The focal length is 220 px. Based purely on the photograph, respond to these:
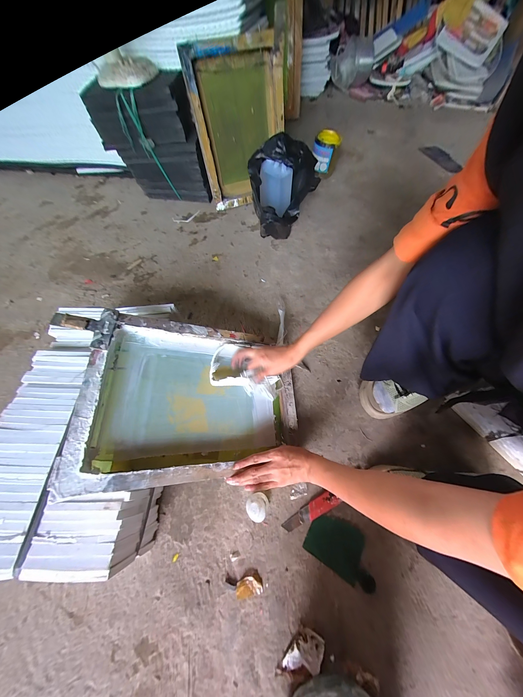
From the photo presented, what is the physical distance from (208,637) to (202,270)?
2.787ft

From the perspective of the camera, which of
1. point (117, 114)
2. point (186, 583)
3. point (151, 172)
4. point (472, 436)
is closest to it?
point (186, 583)

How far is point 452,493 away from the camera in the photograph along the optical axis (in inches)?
8.64

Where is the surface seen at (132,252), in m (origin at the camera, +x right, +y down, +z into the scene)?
(-0.465, -0.345, 0.801)

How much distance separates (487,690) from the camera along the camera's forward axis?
0.325m

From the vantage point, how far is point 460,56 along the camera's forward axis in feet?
4.757

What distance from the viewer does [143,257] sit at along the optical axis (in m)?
0.793

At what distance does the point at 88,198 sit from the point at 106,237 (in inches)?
12.73

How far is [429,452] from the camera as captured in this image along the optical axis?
19.18 inches

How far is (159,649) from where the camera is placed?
1.180ft

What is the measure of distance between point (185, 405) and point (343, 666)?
0.478m

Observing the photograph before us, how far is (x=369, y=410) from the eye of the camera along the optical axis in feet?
1.655

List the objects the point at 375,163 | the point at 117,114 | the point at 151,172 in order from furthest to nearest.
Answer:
1. the point at 375,163
2. the point at 151,172
3. the point at 117,114

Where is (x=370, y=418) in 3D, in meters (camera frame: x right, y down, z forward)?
(0.253, 0.162, 0.517)

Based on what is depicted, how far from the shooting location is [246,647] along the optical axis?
1.166ft

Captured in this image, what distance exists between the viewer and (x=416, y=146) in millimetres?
1241

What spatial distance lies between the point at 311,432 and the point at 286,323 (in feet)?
0.989

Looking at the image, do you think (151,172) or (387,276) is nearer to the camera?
(387,276)

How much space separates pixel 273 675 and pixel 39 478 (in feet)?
1.564

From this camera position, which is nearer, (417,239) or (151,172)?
(417,239)

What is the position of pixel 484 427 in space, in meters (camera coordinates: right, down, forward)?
(0.465, 0.164, 0.463)

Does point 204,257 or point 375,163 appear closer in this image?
point 204,257

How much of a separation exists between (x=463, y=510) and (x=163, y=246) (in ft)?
3.148
